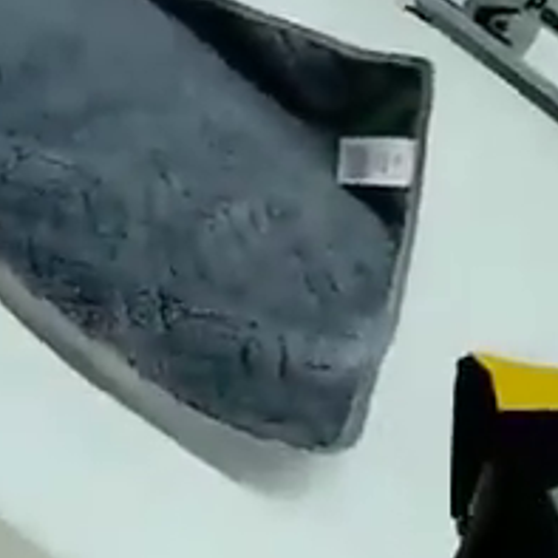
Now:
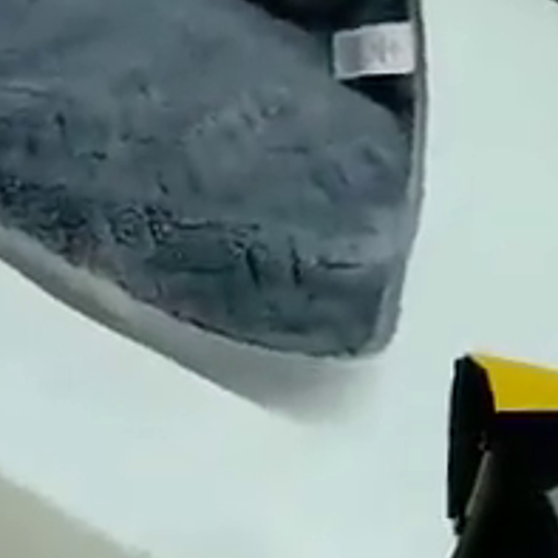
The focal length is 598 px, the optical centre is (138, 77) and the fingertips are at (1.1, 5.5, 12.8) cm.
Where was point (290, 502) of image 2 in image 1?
out of view
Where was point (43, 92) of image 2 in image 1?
[74, 165]
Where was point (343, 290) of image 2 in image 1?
[320, 390]
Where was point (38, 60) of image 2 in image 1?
[70, 130]
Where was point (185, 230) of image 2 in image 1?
[191, 318]
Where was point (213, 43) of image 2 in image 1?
[231, 135]
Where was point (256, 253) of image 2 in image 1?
[250, 347]
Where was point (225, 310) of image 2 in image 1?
[216, 395]
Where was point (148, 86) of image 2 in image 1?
[169, 172]
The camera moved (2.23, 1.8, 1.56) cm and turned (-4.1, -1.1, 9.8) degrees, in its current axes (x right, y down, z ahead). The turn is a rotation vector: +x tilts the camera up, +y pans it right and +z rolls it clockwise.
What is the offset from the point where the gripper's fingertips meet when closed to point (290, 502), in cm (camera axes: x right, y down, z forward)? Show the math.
In image 1: out of view, so can't triangulate
Depth ≈ 13.5 cm
Right of the camera ≈ 4.3 cm
Down from the camera ≈ 12.2 cm
Offset = (right, down, depth) - fingertips = (4.3, 12.2, 13.5) - (1.1, 5.5, 12.8) = (3.2, 6.7, 0.7) cm
Between the fingers? no
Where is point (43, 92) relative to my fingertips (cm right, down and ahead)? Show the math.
In image 1: (74, 165)
Lens distortion: small
With the camera's turn undone = (74, 165) rotated by (4.1, 1.1, -9.8) degrees = (98, 130)
Parallax in x = 98 - 43 = 55 px
Pixels from centre = 98 - 138 = -40 px
Depth = (focal length × move right - pixels from centre × move ahead) / parallax = (598 × 2.23 - (-40) × 1.56) / 55 = (1333.54 - (-62.4)) / 55 = 1395.94 / 55 = 25.4 cm
Right of the camera = (x - centre x) × depth / focal length = (43 - 138) × 25.4 / 598 = -4.0 cm
Down from the camera = (y - centre y) × depth / focal length = (92 - 77) × 25.4 / 598 = 0.6 cm
Offset = (right, down, depth) - fingertips = (-4.0, 0.6, 25.4) - (1.1, 5.5, 12.8) = (-5.1, -4.9, 12.6) cm
Between the fingers? no
